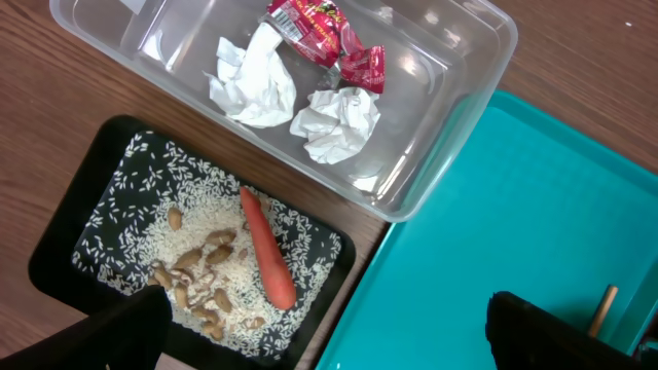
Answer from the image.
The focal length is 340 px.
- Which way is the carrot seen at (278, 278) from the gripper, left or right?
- left
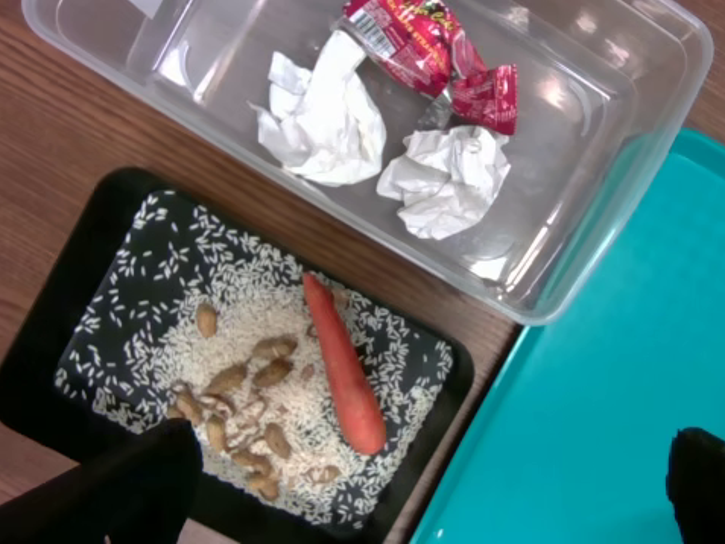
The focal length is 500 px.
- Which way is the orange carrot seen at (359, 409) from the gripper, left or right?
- left
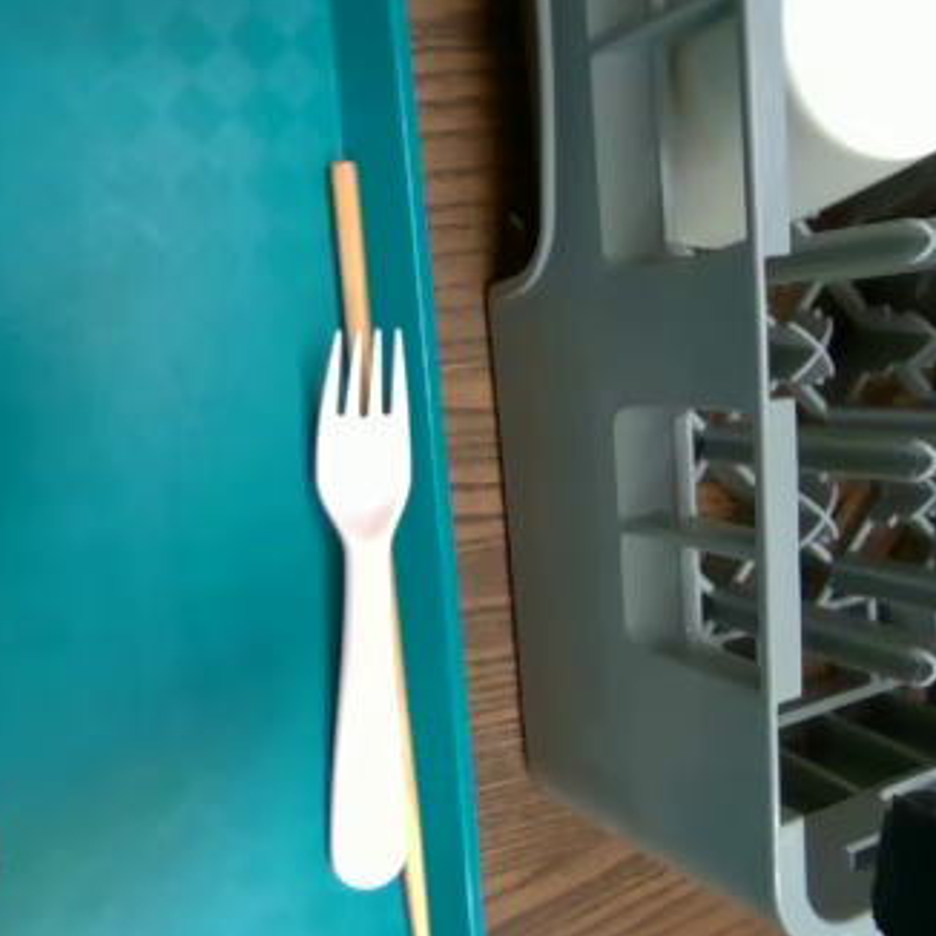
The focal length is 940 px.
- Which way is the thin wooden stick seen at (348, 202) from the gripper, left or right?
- left
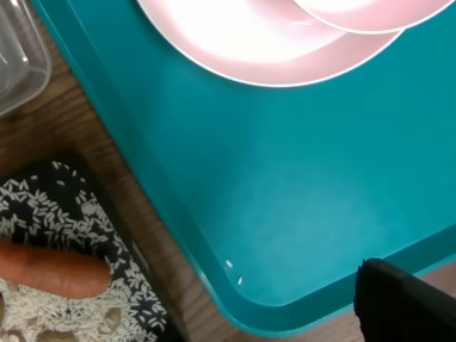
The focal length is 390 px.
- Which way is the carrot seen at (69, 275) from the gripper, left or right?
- left
